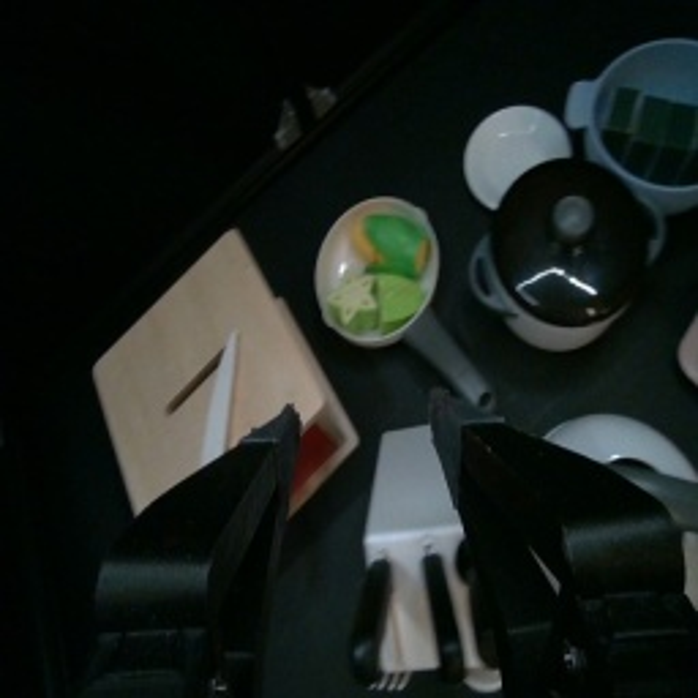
The pot near (x=563, y=252) further away than the surface at (x=380, y=184)?
Answer: no
How far from the camera would you say the wooden block near (x=211, y=396) is?
Answer: ~12.8 inches
Distance of the surface at (x=301, y=374) from the lens?
Answer: ~12.3 inches
Could you estimate how far the surface at (x=159, y=156) is from the camera?
Answer: ~18.8 inches
What is the true 3D distance from the pot near (x=563, y=252) to the wooden block near (x=211, y=396)?
Answer: ~11.2 inches
